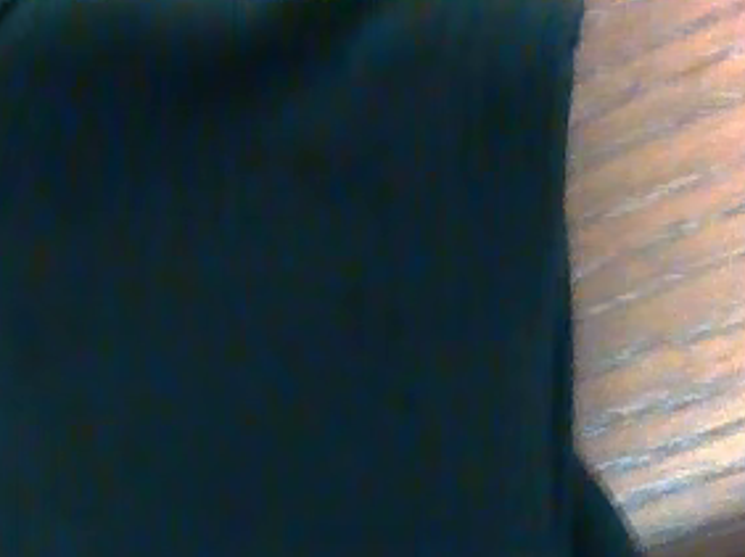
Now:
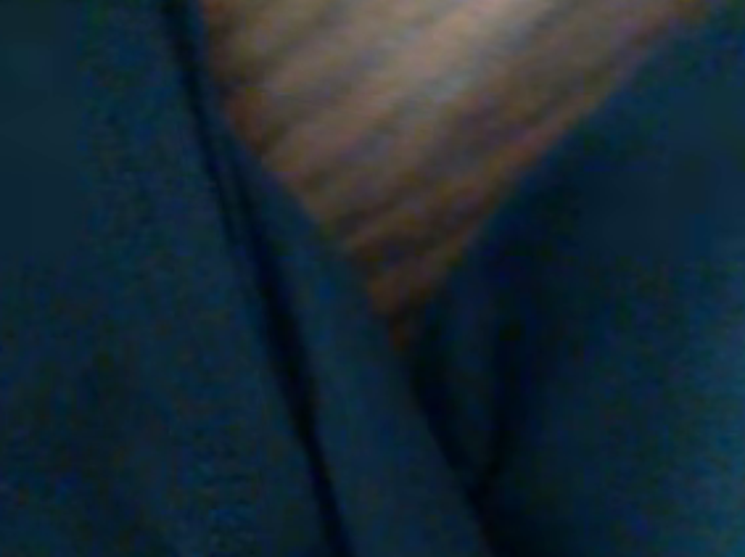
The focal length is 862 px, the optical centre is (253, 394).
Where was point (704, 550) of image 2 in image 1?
out of view
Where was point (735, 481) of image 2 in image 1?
out of view
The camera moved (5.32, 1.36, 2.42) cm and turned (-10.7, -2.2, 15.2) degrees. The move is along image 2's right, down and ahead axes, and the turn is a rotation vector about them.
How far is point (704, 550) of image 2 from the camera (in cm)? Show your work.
In image 1: out of view, so can't triangulate
Depth by eye ~ 9.3 cm
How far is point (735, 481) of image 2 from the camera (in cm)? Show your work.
In image 1: out of view, so can't triangulate
Depth by eye ~ 9.1 cm
